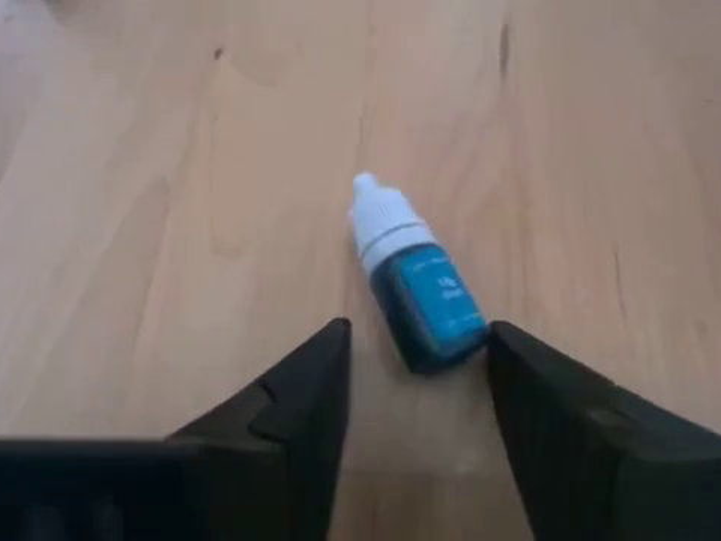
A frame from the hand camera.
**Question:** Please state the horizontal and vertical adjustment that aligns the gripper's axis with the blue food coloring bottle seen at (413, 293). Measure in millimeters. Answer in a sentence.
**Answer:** The in-plane displacement between the gripper axis and the blue food coloring bottle seen at (413, 293) amounts to 3 millimetres left and 19 millimetres up.

